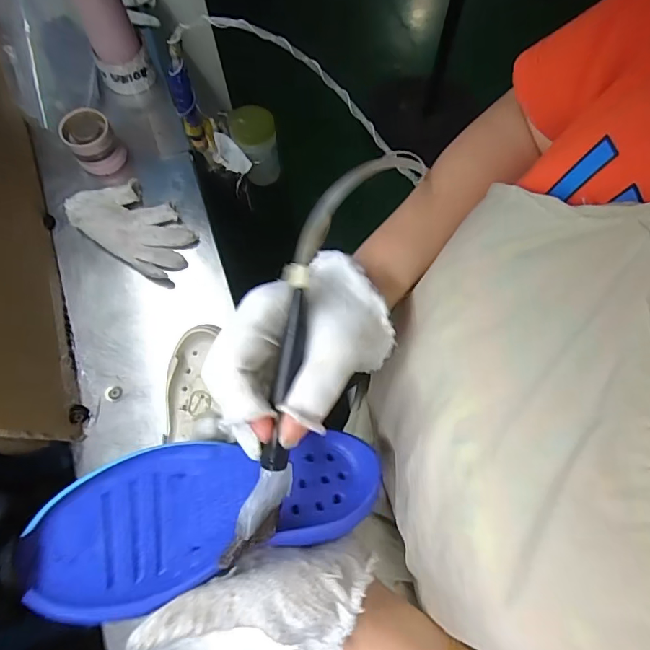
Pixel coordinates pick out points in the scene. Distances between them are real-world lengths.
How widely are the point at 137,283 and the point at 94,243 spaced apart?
8.6 cm

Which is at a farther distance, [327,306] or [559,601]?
[327,306]

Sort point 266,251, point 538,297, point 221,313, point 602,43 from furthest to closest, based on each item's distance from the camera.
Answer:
point 266,251, point 221,313, point 602,43, point 538,297

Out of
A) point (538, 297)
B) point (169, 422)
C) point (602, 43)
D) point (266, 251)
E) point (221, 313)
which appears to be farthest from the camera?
point (266, 251)

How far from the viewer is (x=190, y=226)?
2.205 feet

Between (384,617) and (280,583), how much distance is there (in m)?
0.072

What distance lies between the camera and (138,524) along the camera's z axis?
268 mm

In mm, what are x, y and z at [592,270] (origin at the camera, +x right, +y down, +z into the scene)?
(110, -23, 185)

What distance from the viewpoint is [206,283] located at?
66.0cm

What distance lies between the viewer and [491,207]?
0.780 feet

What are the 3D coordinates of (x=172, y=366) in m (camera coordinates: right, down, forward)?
(-0.181, 0.049, 0.563)

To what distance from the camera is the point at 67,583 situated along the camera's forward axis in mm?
236

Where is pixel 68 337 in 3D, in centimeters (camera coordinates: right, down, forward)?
(-33.6, 1.5, 62.2)

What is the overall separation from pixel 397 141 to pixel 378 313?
170.6cm

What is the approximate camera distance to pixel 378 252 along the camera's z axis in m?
0.290

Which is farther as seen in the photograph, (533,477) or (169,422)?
(169,422)

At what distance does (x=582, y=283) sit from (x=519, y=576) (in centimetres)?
12.3

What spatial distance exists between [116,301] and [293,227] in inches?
20.03

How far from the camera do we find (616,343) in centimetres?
17.2

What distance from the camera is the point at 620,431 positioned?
0.540 ft

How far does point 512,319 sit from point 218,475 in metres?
0.200

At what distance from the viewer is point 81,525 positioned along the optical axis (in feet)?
0.839

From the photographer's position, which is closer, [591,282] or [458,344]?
[591,282]
